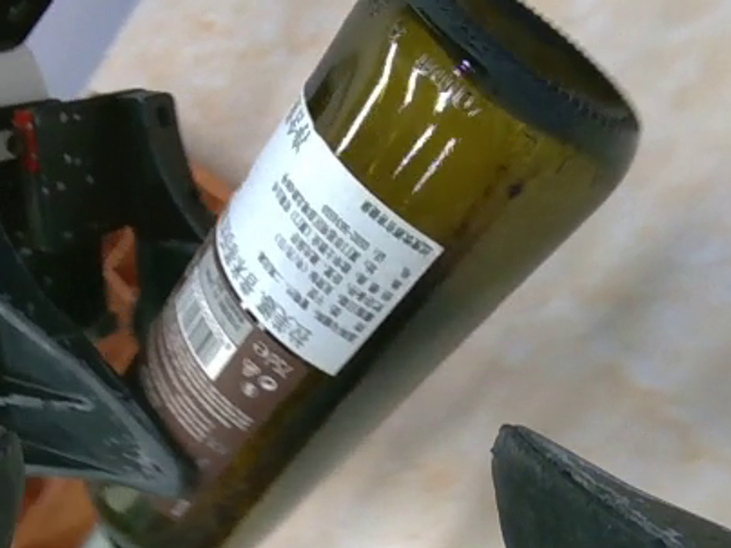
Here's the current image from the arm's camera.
Estimate the real-world distance between pixel x=229, y=412 and pixel x=274, y=58. Roughly is fine. Answer: 40 cm
How much distance separates the camera from pixel x=387, y=487? Roughly is fine. Answer: 37 cm
closer one? pixel x=4, y=209 / pixel x=229, y=412 Answer: pixel x=229, y=412
Distance from camera: which is greater, pixel x=175, y=525 or pixel x=594, y=111? Answer: pixel x=175, y=525
